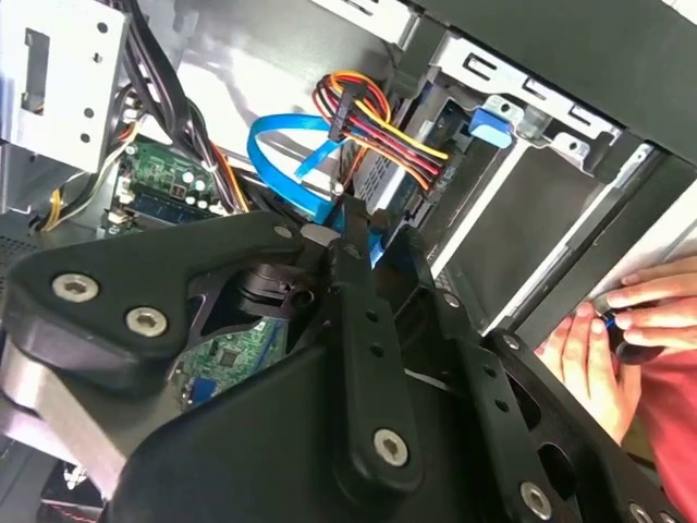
Of the disk at pixel (490, 121) and the spot at pixel (300, 368), the shallower in depth is the spot at pixel (300, 368).
The distance from the camera to the spot at pixel (47, 112) is 15.5 cm.
The direct distance between the disk at pixel (490, 121) and the spot at pixel (541, 279) works out to 8.1 cm.
Taking depth into account, the spot at pixel (47, 112) and the spot at pixel (300, 368) are 14.6 cm apart.
The straight-line distance between the spot at pixel (277, 107) and the spot at pixel (325, 357) is 27.4 cm.
Between the spot at pixel (35, 15) and the spot at pixel (84, 312), the distance is 13.1 cm.
The spot at pixel (541, 279) appears at a camera distance of 20.5 cm.
